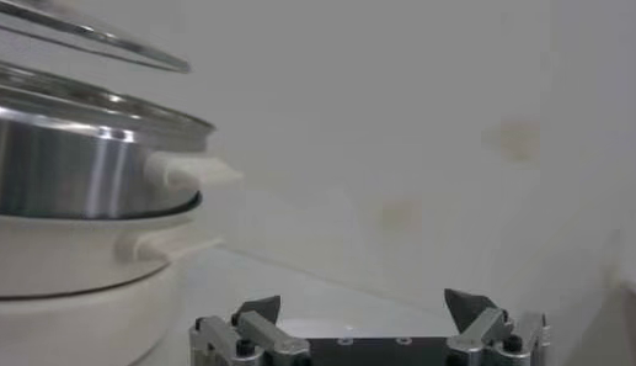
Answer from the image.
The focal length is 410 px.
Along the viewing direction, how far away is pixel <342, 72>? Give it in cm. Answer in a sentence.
That's 67 centimetres.

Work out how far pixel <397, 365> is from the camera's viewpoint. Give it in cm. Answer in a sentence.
Pixel <397, 365> sits about 14 centimetres away.

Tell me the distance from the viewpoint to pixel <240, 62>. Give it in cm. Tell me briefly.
Estimated at 71 centimetres.

